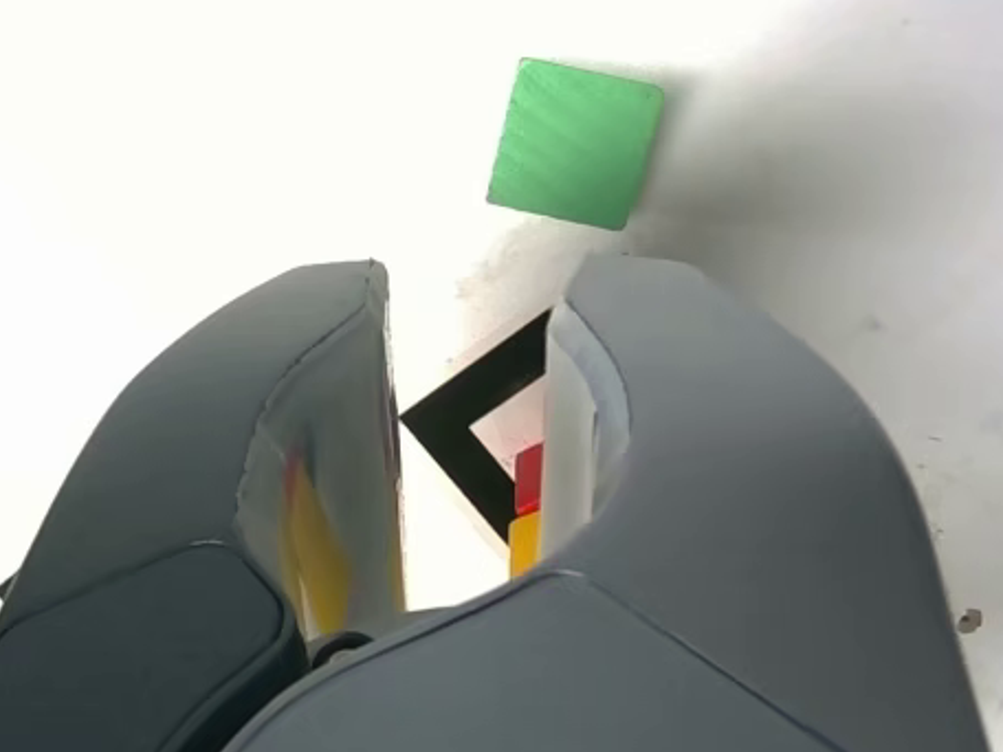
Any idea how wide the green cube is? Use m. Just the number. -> 0.040
